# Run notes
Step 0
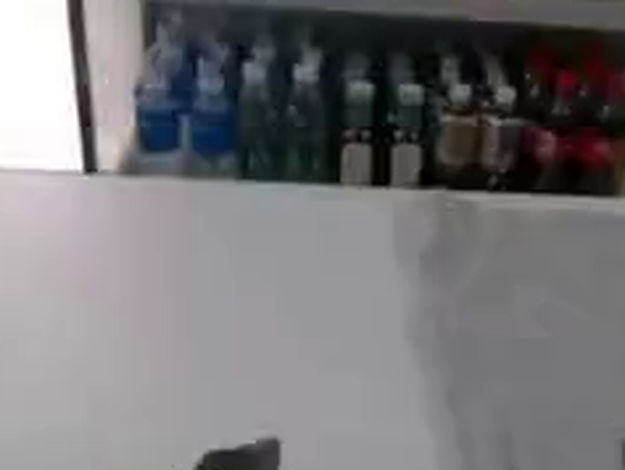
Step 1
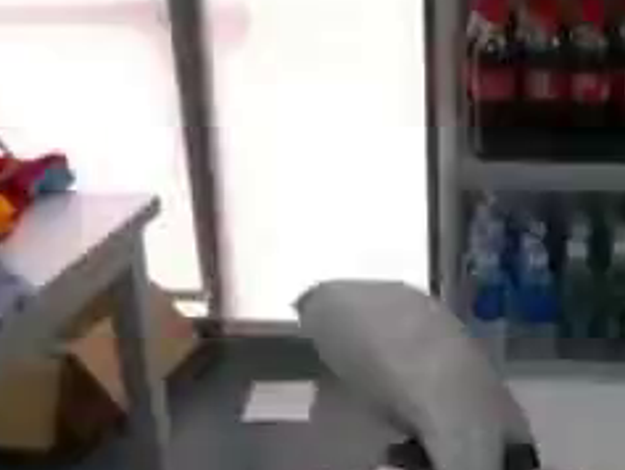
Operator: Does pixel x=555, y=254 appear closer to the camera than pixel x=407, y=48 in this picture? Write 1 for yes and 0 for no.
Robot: 1
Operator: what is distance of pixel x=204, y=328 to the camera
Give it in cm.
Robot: Approx. 228 cm
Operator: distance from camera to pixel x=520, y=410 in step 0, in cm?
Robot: Approx. 34 cm
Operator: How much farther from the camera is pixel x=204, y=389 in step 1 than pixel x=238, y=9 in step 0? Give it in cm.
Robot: 67 cm
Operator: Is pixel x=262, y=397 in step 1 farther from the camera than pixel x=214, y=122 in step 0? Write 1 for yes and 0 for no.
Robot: 1
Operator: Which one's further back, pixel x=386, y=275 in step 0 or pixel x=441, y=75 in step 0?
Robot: Pixel x=441, y=75 in step 0
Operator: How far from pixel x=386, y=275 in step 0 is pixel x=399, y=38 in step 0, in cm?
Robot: Approx. 106 cm
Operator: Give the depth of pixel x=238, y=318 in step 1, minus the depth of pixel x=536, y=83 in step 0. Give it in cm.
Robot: 97 cm
